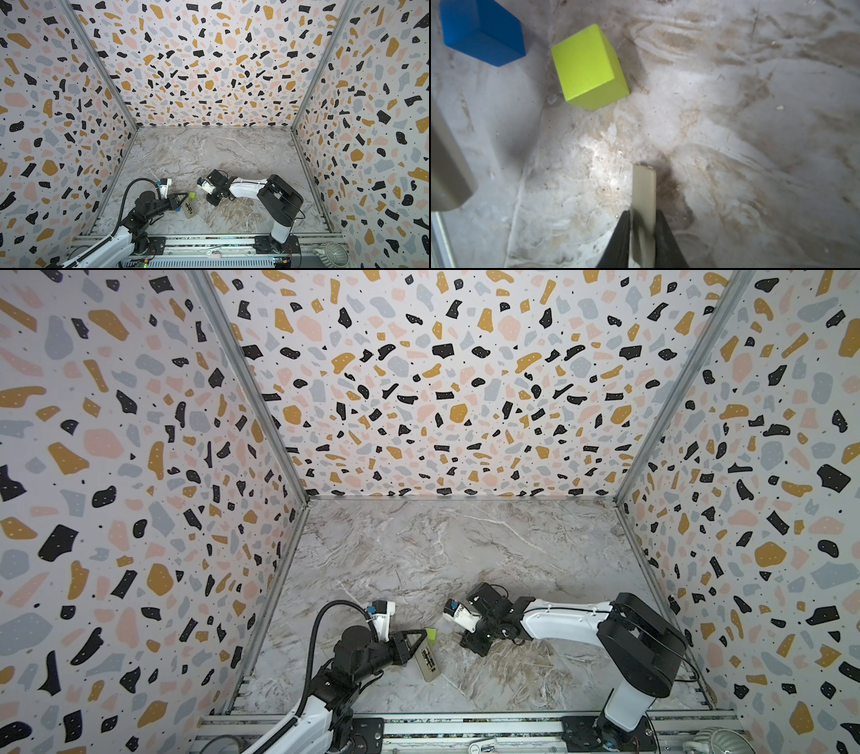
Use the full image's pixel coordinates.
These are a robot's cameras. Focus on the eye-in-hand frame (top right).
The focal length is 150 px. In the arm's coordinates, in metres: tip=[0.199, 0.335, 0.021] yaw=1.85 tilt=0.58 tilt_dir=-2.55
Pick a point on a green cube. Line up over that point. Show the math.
Green cube: pixel (588, 67)
Spot straight below the gripper: (640, 218)
Offset right in the image ≈ -0.021 m
Offset up in the image ≈ 0.080 m
Image right, in the arm's axes = (cos(yaw), sin(yaw)) = (cos(1.85), sin(1.85)) = (-0.276, 0.961)
Image up, in the arm's axes = (-sin(yaw), cos(yaw)) = (-0.961, -0.276)
Move = offset right × image right + offset up × image up = -0.021 × (-0.276, 0.961) + 0.080 × (-0.961, -0.276) = (-0.071, -0.042) m
New position = tip + move = (0.199, 0.335) + (-0.071, -0.042) = (0.128, 0.293) m
Length of the move = √((-0.071)² + (-0.042)²) = 0.082 m
Lined up already (within 0.02 m)? 0.082 ≥ 0.02, so no
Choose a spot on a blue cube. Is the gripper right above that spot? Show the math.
Blue cube: pixel (481, 32)
Spot straight below the gripper: (640, 218)
Offset right in the image ≈ -0.094 m
Offset up in the image ≈ 0.108 m
Image right, in the arm's axes = (cos(yaw), sin(yaw)) = (cos(1.85), sin(1.85)) = (-0.276, 0.961)
Image up, in the arm's axes = (-sin(yaw), cos(yaw)) = (-0.961, -0.276)
Move = offset right × image right + offset up × image up = -0.094 × (-0.276, 0.961) + 0.108 × (-0.961, -0.276) = (-0.078, -0.120) m
New position = tip + move = (0.199, 0.335) + (-0.078, -0.120) = (0.121, 0.215) m
Length of the move = √((-0.078)² + (-0.120)²) = 0.143 m
Lined up (within 0.02 m)? 0.143 ≥ 0.02, so no
